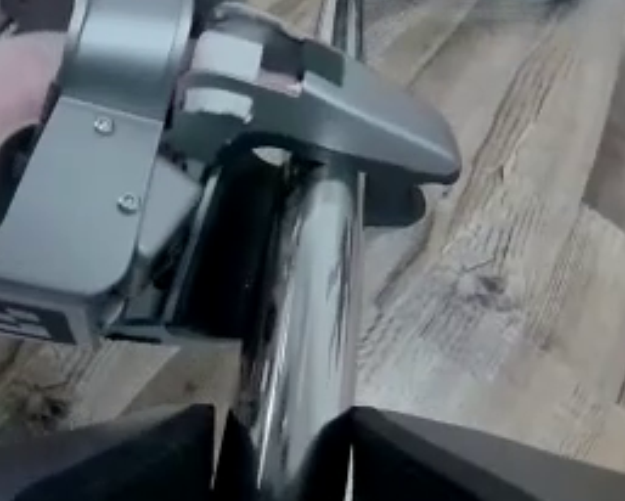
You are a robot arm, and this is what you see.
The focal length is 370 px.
Depth check: which is nearer the camera, the spot at pixel [526, 132] or the spot at pixel [446, 15]?
A) the spot at pixel [526, 132]
B) the spot at pixel [446, 15]
=> A
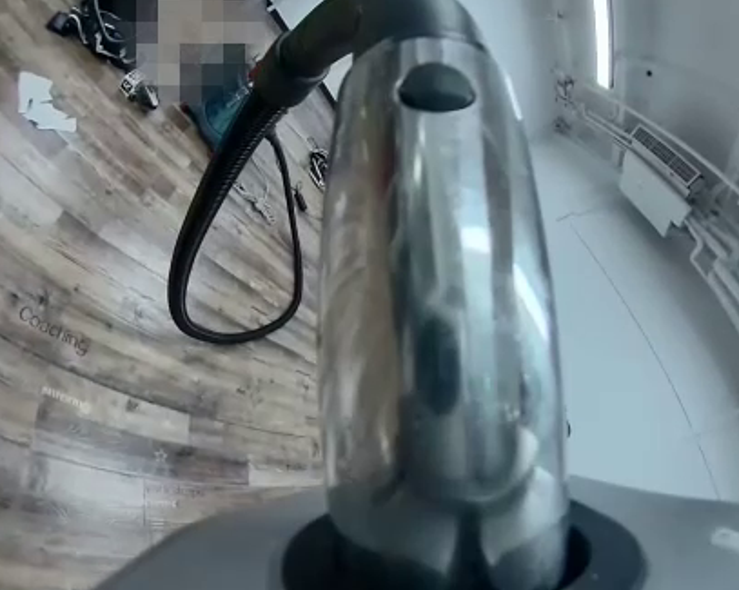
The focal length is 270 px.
Depth check: which is nearer the camera, the chrome wand @ [429, 324] or the hose @ [220, 231]?
A) the hose
B) the chrome wand
=> B
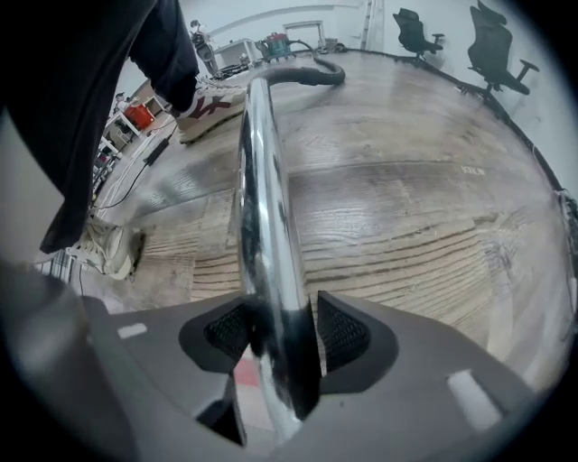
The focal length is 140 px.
Depth check: which is nearer the camera, the tube @ [263, 207] or the spot at pixel [385, 176]?
A) the spot at pixel [385, 176]
B) the tube @ [263, 207]
=> B
